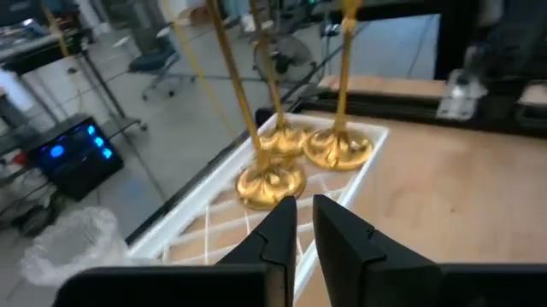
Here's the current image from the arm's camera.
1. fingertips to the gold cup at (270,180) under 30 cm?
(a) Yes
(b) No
a
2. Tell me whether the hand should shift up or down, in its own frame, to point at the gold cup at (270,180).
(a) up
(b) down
b
